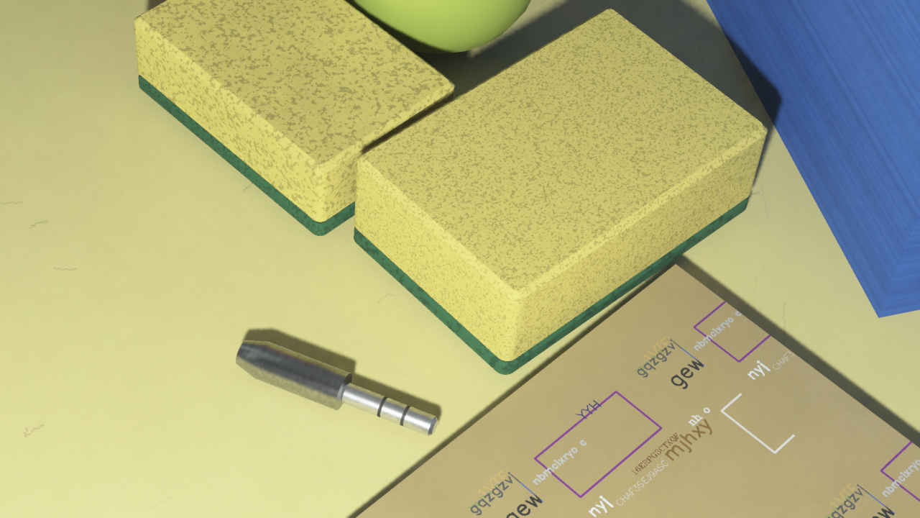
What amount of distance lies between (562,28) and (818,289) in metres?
0.142

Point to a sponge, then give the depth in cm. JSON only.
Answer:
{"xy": [555, 187], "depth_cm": 59.2}

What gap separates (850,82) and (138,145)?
23.5cm

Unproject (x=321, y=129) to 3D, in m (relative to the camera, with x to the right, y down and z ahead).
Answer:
(-0.044, -0.041, 0.611)

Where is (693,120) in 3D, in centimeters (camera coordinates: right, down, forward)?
(7.5, -4.4, 61.5)

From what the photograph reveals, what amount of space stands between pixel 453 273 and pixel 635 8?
0.171 m

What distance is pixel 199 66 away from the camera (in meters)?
0.625

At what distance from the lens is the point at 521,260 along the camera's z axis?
572mm

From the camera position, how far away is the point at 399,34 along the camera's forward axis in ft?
2.151

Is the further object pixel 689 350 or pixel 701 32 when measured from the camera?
pixel 701 32

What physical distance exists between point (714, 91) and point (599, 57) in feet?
0.129

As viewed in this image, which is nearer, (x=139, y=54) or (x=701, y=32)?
(x=139, y=54)

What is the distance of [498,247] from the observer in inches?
22.64

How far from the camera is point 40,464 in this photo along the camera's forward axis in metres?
0.561

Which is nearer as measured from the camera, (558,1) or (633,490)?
(633,490)

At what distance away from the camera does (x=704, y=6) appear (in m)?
0.711

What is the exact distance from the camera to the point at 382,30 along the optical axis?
642 millimetres

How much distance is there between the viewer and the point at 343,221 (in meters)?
0.628
